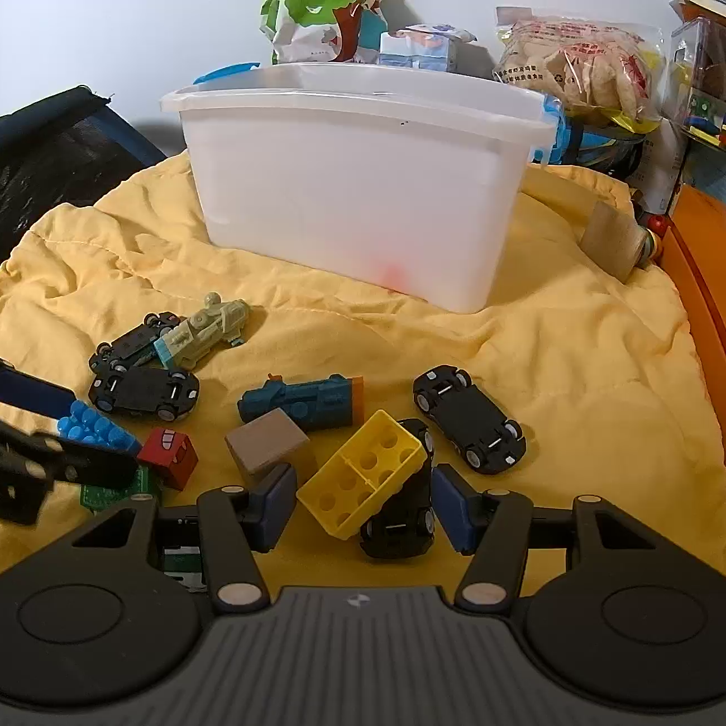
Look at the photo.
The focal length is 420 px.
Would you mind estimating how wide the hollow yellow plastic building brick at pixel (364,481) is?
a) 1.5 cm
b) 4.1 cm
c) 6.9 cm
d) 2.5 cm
d)
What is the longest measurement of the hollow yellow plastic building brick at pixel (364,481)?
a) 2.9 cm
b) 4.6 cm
b)
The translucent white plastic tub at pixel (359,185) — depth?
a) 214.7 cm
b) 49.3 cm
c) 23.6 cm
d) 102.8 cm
c)
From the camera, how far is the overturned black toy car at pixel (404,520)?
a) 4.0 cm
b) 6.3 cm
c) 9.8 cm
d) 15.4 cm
d)
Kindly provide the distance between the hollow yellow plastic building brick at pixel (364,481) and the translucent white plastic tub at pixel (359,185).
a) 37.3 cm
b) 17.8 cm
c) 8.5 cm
b)
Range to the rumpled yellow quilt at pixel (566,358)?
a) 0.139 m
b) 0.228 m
b)
